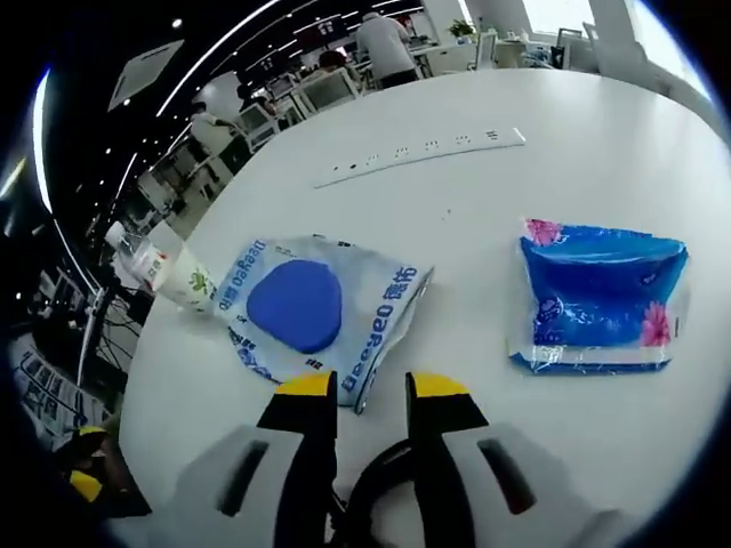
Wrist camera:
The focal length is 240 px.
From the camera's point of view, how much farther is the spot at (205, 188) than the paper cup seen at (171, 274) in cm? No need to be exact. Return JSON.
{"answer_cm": 367}

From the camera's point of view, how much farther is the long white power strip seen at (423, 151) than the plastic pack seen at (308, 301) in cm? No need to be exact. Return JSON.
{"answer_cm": 10}

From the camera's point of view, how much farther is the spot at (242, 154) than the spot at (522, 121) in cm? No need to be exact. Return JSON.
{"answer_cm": 253}

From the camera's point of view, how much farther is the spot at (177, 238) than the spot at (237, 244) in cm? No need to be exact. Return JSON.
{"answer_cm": 115}

